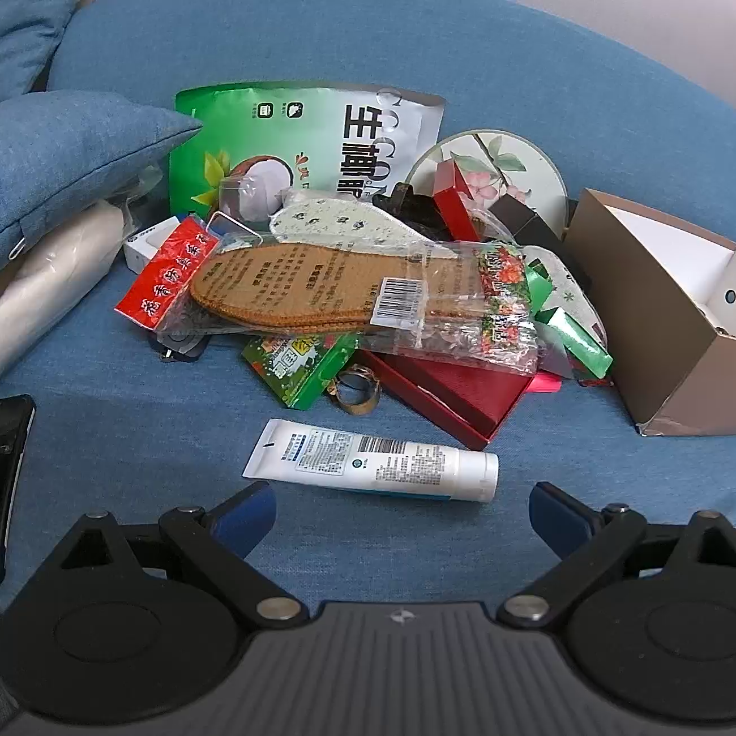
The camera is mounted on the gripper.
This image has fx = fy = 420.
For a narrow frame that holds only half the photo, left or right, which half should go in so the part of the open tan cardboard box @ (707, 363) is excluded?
left

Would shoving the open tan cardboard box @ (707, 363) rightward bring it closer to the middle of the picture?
no

